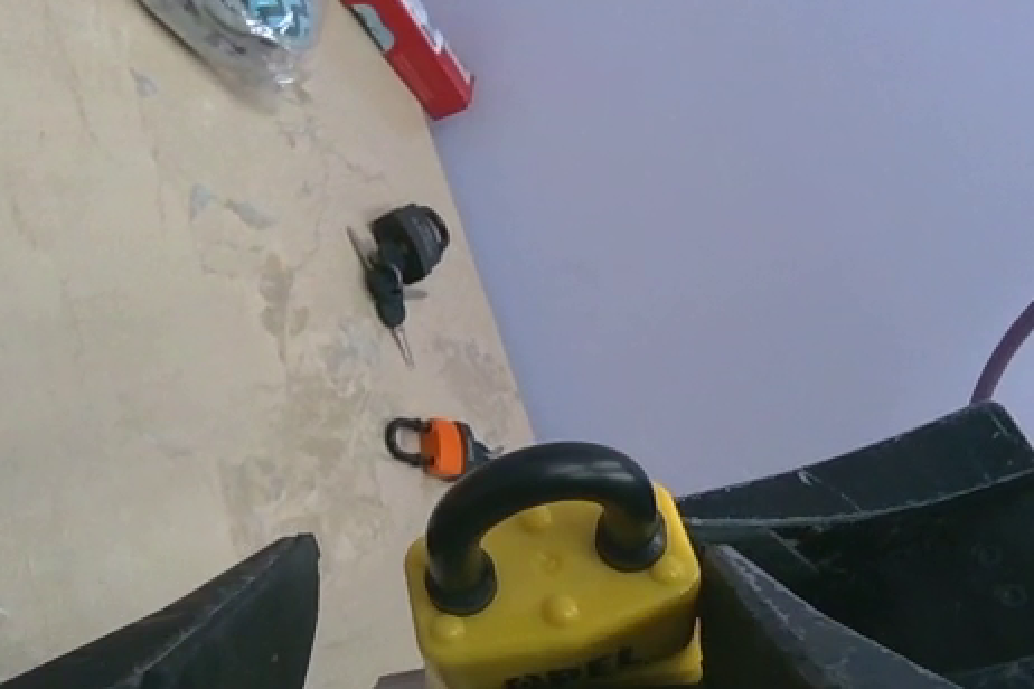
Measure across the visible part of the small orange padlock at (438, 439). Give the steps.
Physical size: about 4.4 cm
Opposite edges: (431, 475), (443, 418)
Size in the image = sqrt((443 - 431)^2 + (475 - 418)^2) = 58 px
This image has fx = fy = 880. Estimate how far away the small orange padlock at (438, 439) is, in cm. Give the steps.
Distance = focal length * physical size / size in the image = 880 * 4.4 / 58 = 66.8 cm
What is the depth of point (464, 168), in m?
0.86
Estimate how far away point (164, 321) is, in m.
0.47
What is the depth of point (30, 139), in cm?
42.6
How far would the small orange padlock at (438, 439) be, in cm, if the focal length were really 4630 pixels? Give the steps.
Distance = focal length * physical size / size in the image = 4630 * 4.4 / 58 = 351.2 cm
